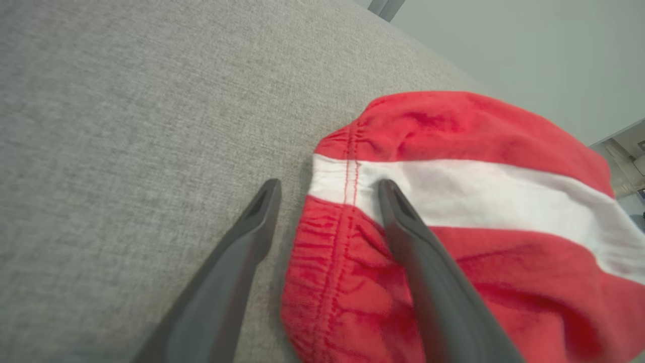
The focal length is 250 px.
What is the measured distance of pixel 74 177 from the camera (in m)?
0.072

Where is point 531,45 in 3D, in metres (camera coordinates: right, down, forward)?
(0.531, -0.321, 0.603)

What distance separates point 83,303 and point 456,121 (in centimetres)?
14.7

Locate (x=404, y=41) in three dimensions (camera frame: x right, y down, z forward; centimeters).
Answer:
(8.7, -13.9, 26.0)

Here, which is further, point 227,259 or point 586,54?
point 586,54

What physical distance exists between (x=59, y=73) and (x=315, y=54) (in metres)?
0.126

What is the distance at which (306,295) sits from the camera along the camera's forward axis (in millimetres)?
79

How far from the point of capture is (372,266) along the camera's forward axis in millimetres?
87

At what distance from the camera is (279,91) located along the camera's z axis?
128mm

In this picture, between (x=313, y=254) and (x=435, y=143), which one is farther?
(x=435, y=143)

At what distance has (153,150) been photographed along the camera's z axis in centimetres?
8.7

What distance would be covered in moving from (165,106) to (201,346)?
8.6cm

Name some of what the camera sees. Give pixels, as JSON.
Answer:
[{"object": "garment", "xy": [478, 202]}]

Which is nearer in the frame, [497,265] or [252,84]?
[497,265]

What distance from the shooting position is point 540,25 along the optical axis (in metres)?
0.561

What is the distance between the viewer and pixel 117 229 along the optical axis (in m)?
0.072

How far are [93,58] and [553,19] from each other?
84.0 cm

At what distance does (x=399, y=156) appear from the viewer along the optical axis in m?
0.106
